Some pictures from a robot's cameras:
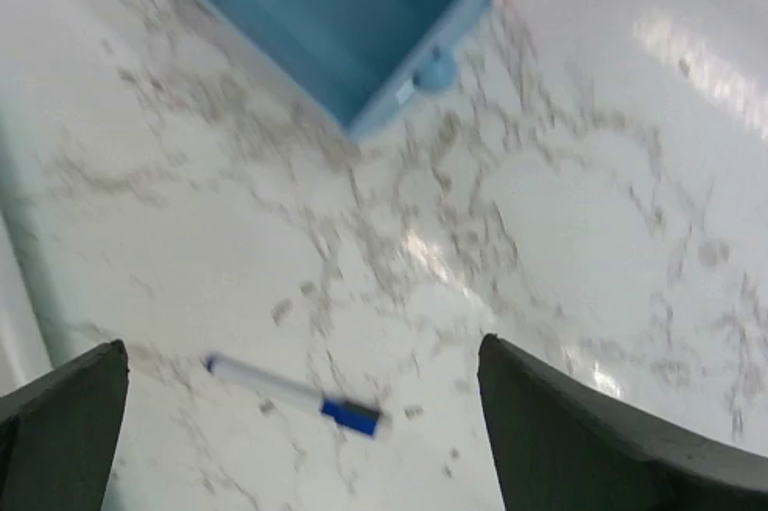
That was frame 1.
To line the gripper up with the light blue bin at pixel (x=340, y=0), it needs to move 17 mm to the right.
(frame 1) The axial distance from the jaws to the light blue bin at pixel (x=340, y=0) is 202 mm.
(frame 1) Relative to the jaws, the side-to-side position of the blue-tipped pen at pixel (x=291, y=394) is 7 mm to the left.
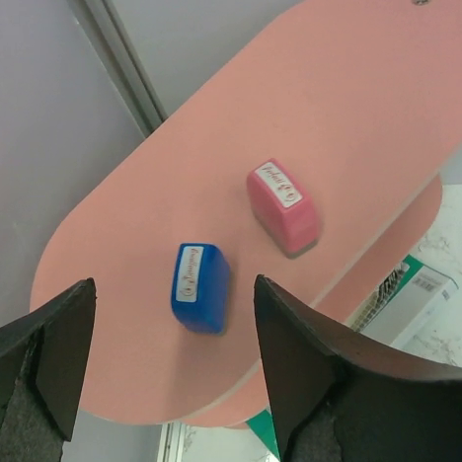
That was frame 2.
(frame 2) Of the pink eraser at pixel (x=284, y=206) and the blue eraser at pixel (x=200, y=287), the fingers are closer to the blue eraser.
